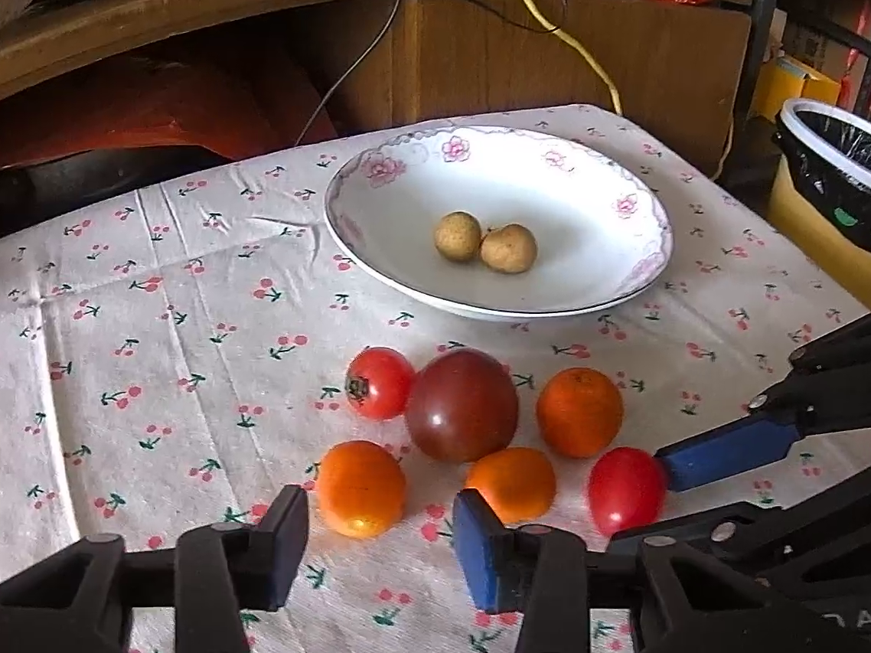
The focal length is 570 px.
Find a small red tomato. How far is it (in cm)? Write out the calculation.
Location: (380, 380)
Edges: (368, 418), (389, 348)
Apparent size = √((389 - 368)² + (418 - 348)²) = 73 px
Physical size ≈ 2.8 cm
Distance from the camera = focal length · physical size / apparent size = 570 · 2.8 / 73 = 21.9 cm
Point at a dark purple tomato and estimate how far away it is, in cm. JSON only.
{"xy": [462, 405], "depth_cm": 19.2}
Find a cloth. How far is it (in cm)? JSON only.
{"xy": [71, 373], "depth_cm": 24.2}
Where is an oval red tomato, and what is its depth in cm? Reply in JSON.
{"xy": [626, 490], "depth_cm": 17.5}
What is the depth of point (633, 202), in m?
0.29
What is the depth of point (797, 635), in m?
0.05
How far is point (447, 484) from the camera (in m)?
0.21
